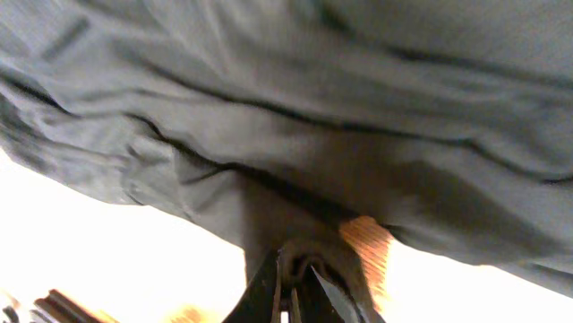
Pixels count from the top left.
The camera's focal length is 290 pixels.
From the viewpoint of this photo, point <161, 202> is 8.0 inches away.
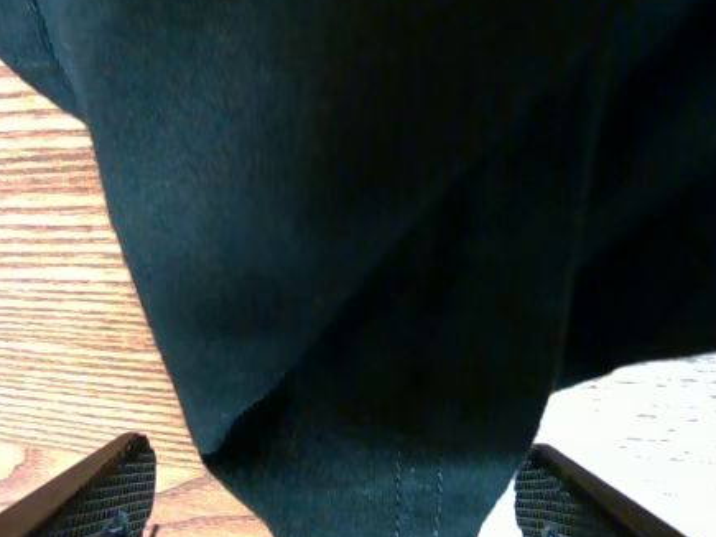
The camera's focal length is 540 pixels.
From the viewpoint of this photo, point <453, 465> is 4.1 inches away.
